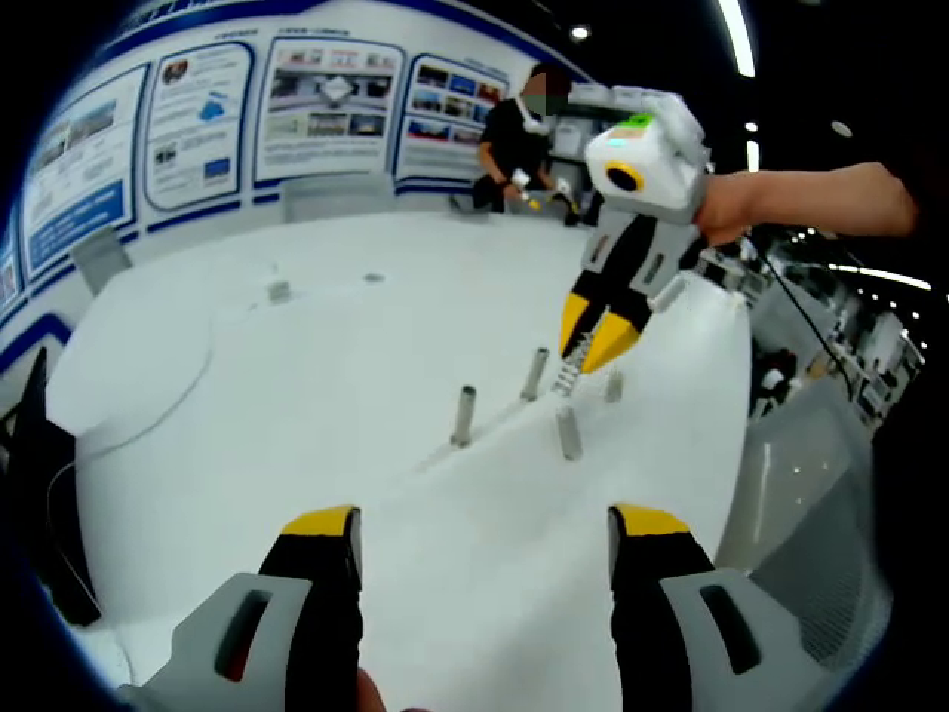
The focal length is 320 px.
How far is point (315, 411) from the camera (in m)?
0.26
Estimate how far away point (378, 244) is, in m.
0.68
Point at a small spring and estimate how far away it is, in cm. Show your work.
Position in the image: (568, 374)
Edges: (560, 393), (588, 332)
Apparent span = √((588 − 560)² + (393 − 332)²) = 67 px
True span ≈ 4.9 cm
Depth = focal length × true span / apparent span = 320 × 4.9 / 67 = 23.4 cm
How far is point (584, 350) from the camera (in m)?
0.22
